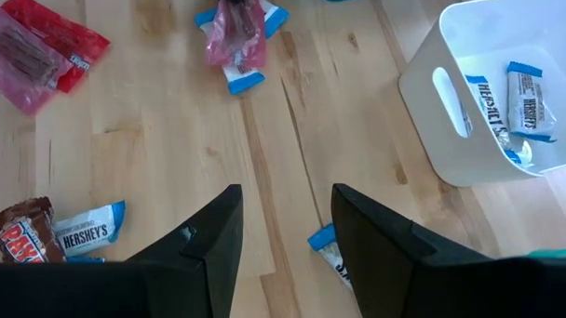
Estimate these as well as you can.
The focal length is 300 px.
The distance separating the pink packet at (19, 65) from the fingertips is 296 millimeters.
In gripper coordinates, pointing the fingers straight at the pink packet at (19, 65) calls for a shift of 233 millimeters to the left and 32 millimeters up.
